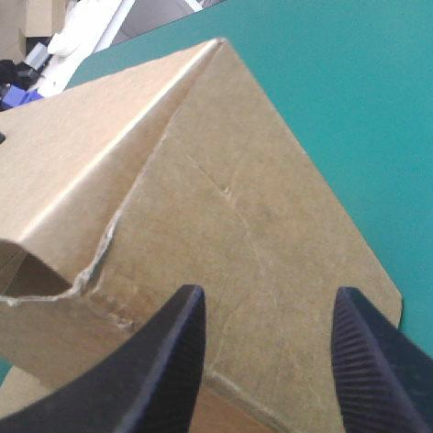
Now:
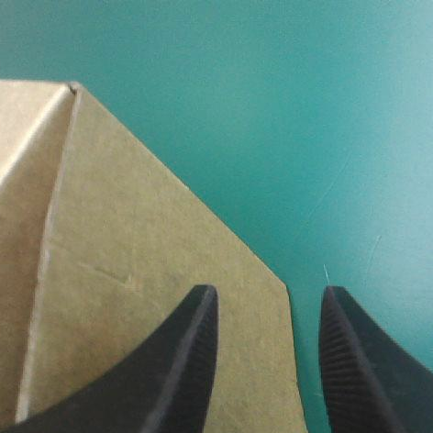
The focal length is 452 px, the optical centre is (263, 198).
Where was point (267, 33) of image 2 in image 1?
[381, 76]
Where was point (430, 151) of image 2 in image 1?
out of view
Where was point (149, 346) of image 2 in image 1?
on the gripper
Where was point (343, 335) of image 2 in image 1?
on the gripper
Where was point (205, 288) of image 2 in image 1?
on the gripper
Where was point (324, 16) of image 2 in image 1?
out of view
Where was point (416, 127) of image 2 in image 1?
out of view
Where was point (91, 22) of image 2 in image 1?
hidden
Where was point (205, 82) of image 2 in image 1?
[324, 121]
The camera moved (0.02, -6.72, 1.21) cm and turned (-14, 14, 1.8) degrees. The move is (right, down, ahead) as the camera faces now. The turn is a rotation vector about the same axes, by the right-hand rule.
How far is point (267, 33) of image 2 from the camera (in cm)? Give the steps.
Match in image 1: (381, 76)
Lens distortion: small
Corrected for the turn = (381, 76) rotated by (14, -14, -1.8) degrees = (268, -50)
Disparity in y = -50 - 33 = -83 px
Pixels from centre = -50 - 198 = -248 px
Depth = (focal length × move down - pixels from centre × move ahead) / disparity = (452 × (-6.72) - (-248) × 1.21) / (-83) = (-3037.44 - (-300.08)) / (-83) = -2737.36 / (-83) = 33.0 cm
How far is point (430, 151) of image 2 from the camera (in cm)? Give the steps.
Match in image 1: out of view, so can't triangulate
Estimated depth ≈ 25.8 cm
